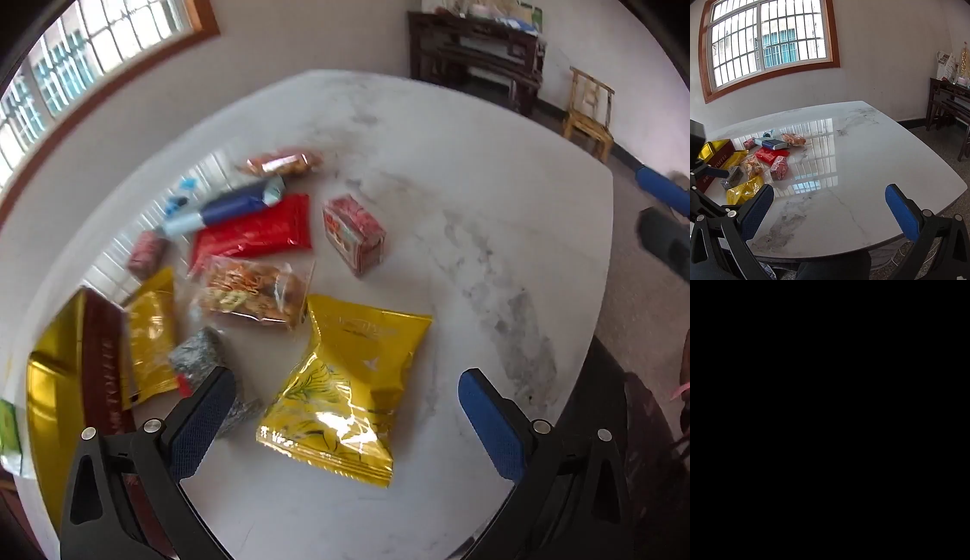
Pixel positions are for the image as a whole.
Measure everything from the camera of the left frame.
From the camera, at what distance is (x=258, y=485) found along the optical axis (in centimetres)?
11.8

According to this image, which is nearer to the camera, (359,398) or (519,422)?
(519,422)

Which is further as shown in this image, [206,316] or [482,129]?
[482,129]

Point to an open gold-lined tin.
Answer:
(56, 388)

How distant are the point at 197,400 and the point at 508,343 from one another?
0.550ft

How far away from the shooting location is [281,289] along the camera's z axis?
0.17m

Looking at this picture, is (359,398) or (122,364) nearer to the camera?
(359,398)

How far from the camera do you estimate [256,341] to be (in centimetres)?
16.4

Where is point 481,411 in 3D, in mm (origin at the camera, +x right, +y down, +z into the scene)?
(50, 45, 82)

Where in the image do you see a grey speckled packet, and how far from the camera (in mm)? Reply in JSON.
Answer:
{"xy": [203, 357], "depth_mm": 133}

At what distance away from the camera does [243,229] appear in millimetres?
196

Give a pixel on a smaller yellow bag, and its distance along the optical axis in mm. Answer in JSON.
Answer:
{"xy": [151, 332], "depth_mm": 157}

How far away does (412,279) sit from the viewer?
17.4 cm

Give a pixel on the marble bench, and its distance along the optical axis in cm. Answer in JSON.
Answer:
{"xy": [431, 181], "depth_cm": 22.0}

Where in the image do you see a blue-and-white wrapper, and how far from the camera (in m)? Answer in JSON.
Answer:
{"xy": [225, 207], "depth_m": 0.193}

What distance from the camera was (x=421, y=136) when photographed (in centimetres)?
26.5

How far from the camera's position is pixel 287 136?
0.30 metres

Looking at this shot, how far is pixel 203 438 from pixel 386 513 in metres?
0.10

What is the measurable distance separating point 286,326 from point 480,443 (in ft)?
0.45

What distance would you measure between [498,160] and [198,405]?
32.8cm

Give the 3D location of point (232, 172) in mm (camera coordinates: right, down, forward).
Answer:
(-136, -144, 275)

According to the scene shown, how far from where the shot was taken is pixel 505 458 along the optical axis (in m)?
0.06

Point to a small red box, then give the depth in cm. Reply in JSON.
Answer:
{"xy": [354, 233], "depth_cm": 15.7}
